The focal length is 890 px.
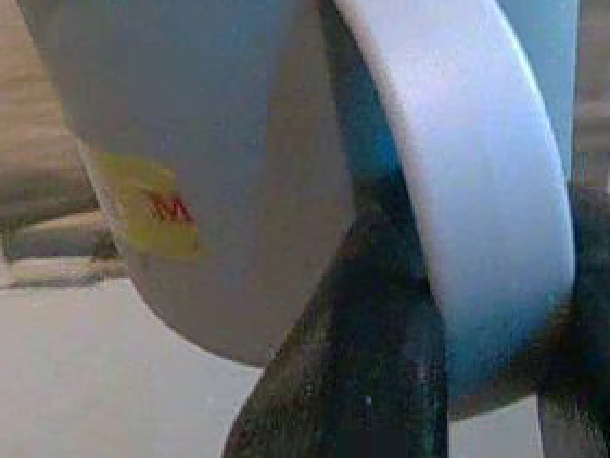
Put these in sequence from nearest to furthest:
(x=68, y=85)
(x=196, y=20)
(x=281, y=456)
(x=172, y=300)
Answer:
(x=281, y=456), (x=196, y=20), (x=68, y=85), (x=172, y=300)

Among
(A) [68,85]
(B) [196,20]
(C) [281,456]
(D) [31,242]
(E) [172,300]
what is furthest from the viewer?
(D) [31,242]

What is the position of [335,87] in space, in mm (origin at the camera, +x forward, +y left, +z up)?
(97, -4, 16)

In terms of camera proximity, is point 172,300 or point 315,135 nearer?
point 315,135

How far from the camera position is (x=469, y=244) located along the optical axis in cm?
7.1

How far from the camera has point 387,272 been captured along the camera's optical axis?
0.08 m

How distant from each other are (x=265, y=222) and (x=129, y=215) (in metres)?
0.02

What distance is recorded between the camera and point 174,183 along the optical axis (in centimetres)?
11.5

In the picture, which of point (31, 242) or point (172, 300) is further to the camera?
point (31, 242)

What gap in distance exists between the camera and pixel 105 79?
107 millimetres

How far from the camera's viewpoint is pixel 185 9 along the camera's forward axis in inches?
3.66

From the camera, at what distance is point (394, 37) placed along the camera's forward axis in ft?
0.24

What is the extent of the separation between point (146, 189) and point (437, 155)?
0.191 feet

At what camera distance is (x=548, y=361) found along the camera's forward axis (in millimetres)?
78

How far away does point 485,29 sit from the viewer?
0.07 m

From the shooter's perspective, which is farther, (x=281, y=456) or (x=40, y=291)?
(x=40, y=291)

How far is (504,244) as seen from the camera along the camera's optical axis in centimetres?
7.1

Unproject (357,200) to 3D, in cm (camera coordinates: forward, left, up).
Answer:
(10.8, -0.7, 0.4)

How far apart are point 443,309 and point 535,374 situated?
0.042 ft

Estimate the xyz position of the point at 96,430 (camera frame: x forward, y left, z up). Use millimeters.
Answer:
(561, 123, -120)

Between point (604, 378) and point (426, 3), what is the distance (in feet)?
0.12

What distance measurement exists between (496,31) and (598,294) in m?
0.02
